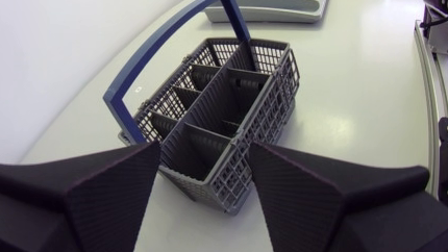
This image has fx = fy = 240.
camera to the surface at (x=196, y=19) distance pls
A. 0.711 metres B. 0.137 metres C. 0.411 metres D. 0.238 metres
A. 0.711 metres

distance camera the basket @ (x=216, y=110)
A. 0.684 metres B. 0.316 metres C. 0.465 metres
B. 0.316 metres

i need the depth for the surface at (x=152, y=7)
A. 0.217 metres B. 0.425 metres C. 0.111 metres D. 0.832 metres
D. 0.832 metres

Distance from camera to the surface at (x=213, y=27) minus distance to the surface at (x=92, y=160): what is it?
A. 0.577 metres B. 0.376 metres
A. 0.577 metres

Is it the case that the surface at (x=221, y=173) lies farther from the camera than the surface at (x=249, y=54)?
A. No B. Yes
A. No

